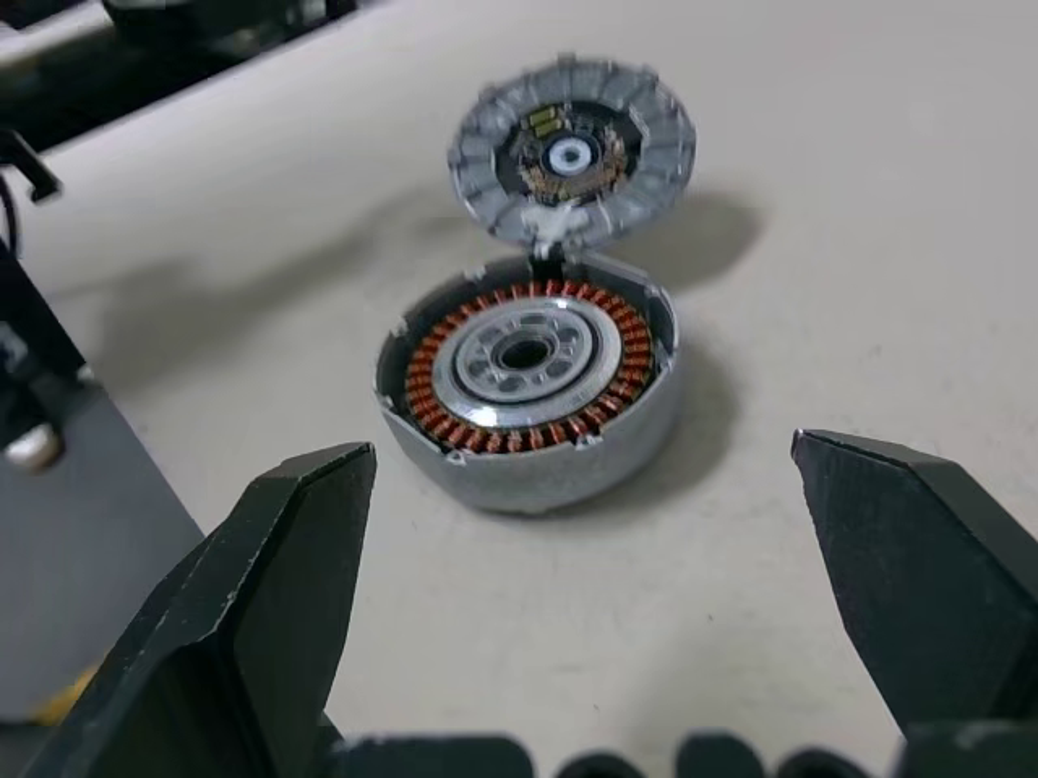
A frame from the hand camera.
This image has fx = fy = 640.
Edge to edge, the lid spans 90 millimeters.
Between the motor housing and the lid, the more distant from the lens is the lid.
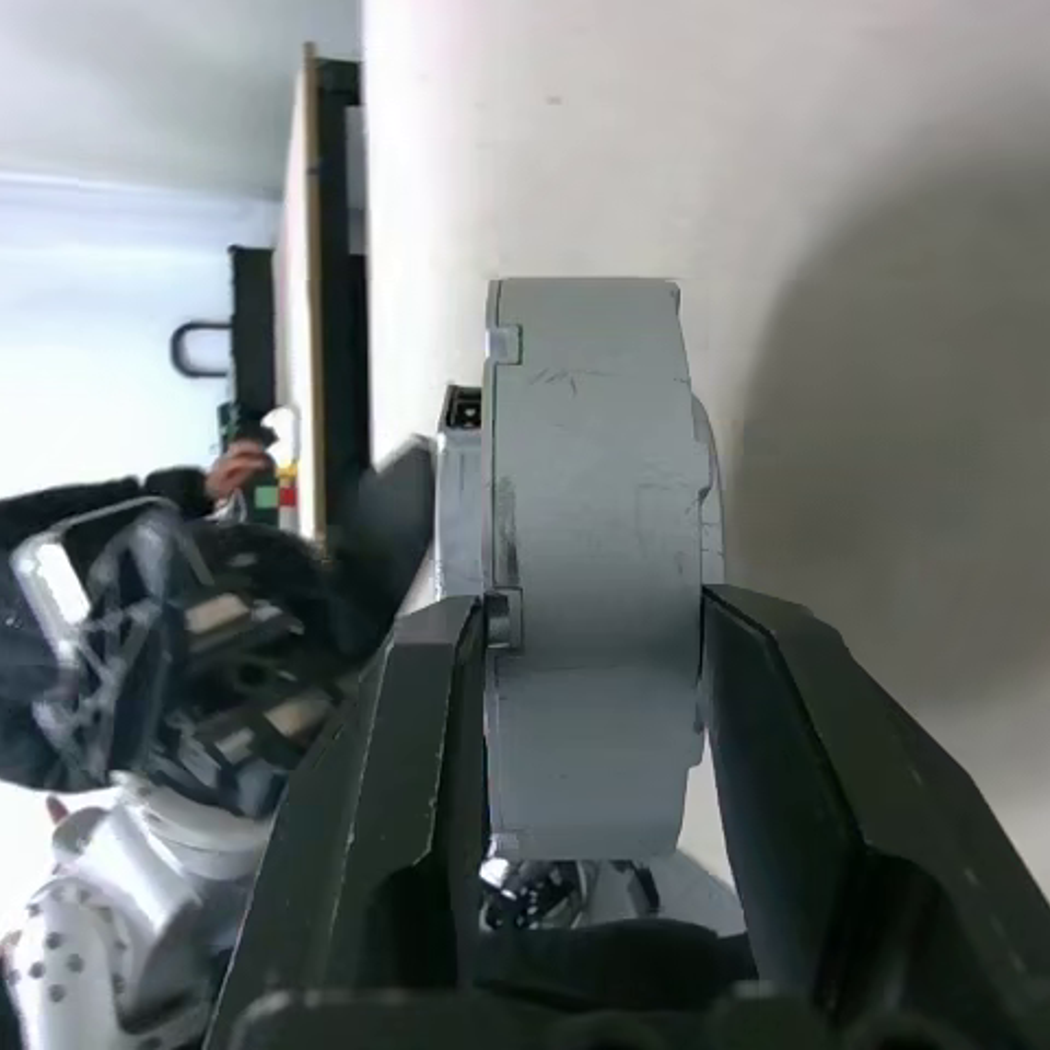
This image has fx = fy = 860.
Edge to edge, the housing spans 24 millimeters.
